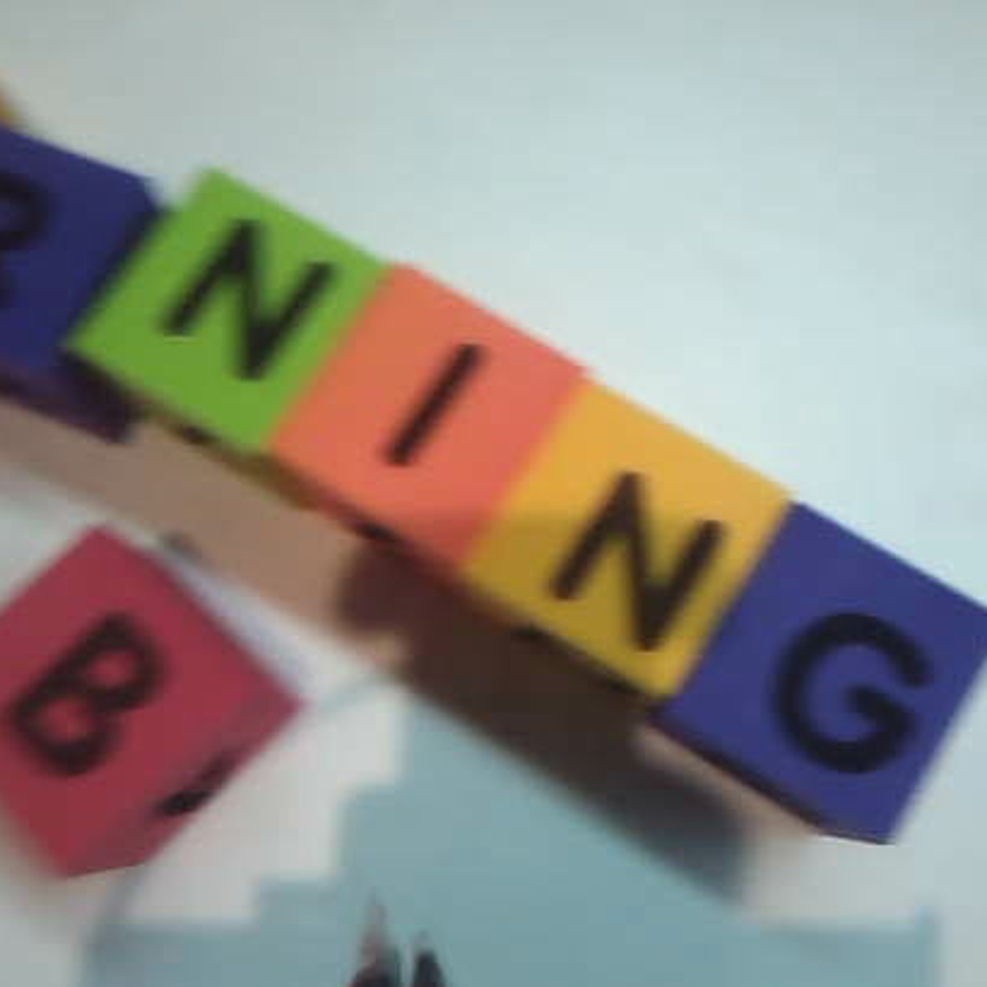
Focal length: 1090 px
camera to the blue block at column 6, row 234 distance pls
24.5 cm
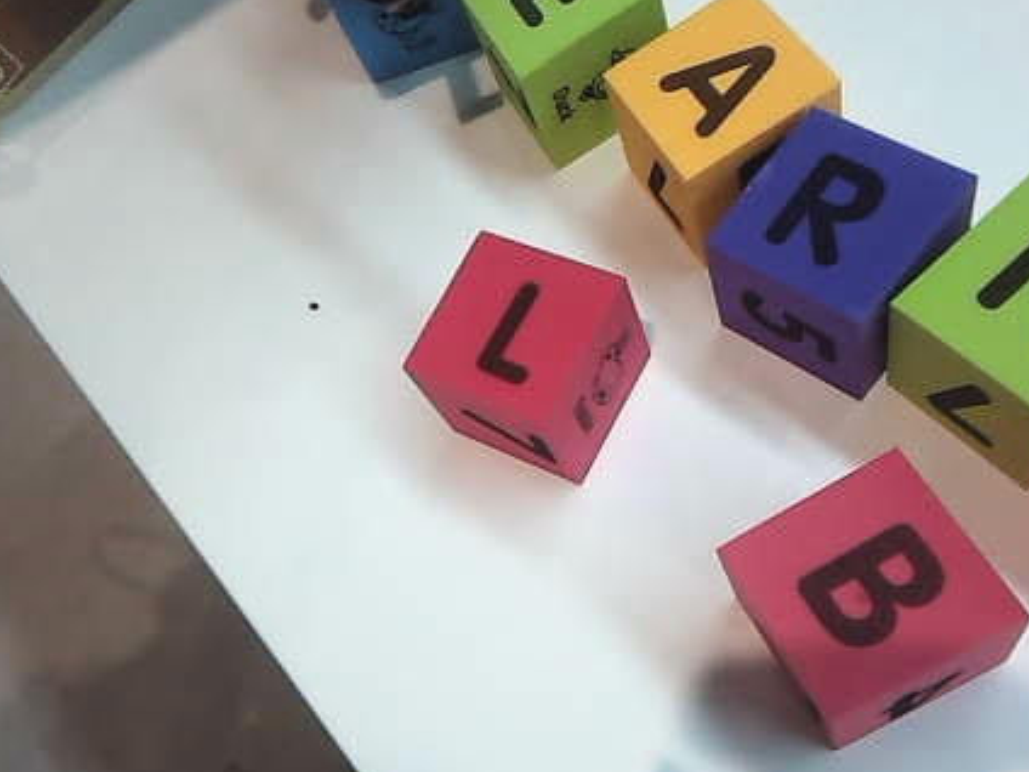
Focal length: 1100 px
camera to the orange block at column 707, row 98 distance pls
32.6 cm
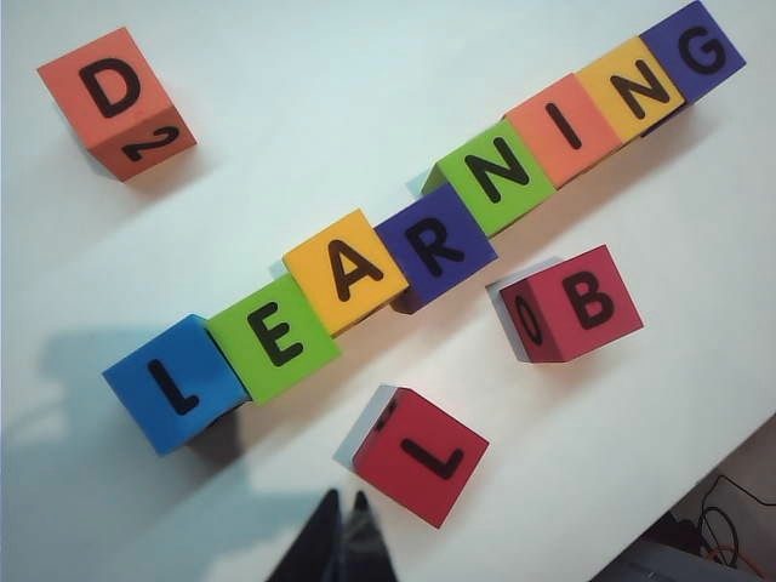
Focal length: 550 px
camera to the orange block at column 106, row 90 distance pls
28.6 cm
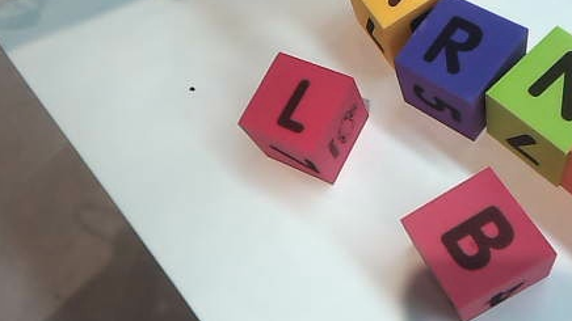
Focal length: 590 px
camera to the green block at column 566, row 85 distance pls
29.2 cm
